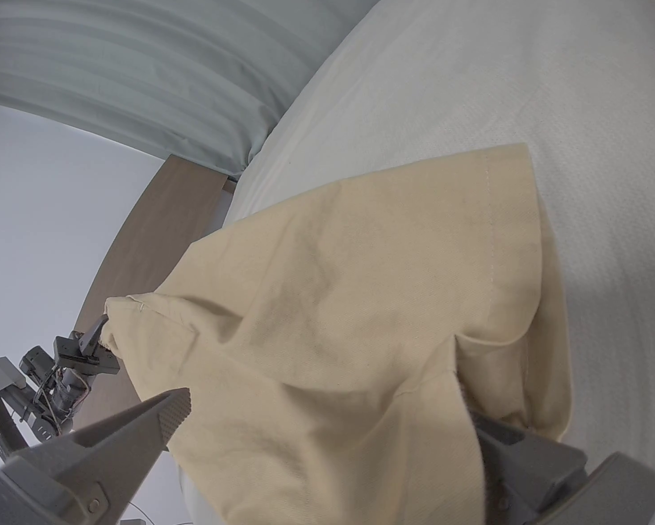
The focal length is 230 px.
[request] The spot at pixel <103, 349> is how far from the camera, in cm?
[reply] 23.2
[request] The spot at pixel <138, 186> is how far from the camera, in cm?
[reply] 101.1
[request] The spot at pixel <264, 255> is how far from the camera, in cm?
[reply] 15.2
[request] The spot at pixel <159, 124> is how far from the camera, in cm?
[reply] 98.1
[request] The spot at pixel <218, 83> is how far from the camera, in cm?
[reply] 85.0
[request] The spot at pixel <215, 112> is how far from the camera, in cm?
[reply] 98.7
